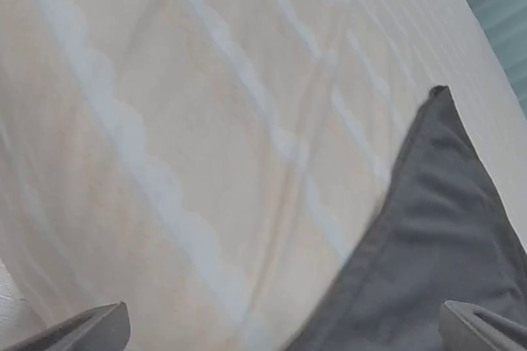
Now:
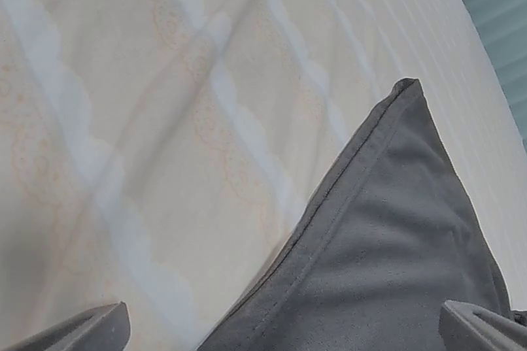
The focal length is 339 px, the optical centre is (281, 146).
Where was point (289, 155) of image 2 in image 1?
[376, 142]
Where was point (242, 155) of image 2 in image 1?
[353, 141]
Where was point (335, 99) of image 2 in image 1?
[395, 104]
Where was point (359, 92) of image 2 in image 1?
[408, 98]
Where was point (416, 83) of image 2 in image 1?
[446, 88]
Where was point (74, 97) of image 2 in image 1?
[270, 105]
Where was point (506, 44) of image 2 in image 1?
[513, 45]
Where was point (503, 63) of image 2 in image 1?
[511, 62]
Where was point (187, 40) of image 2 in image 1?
[315, 67]
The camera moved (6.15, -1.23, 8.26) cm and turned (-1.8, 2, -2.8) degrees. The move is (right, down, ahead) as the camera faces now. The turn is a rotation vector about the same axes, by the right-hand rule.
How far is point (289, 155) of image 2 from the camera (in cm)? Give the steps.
Match in image 1: (376, 142)
Lens distortion: small
Corrected for the turn = (376, 142) rotated by (1.8, -2, 2.8) degrees = (364, 136)
Disparity in x = 364 - 289 = 75 px
Pixels from centre = 364 - 281 = 83 px
Depth = (focal length * move right - pixels from centre * move ahead) / disparity = (339 * 6.15 - 83 * 8.26) / 75 = (2084.85 - 685.58) / 75 = 1399.27 / 75 = 18.7 cm
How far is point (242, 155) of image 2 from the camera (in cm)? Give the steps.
Match in image 1: (353, 141)
Lens distortion: small
Corrected for the turn = (353, 141) rotated by (1.8, -2, 2.8) degrees = (341, 134)
Disparity in x = 341 - 242 = 99 px
Pixels from centre = 341 - 281 = 60 px
Depth = (focal length * move right - pixels from centre * move ahead) / disparity = (339 * 6.15 - 60 * 8.26) / 99 = (2084.85 - 495.6) / 99 = 1589.25 / 99 = 16.1 cm
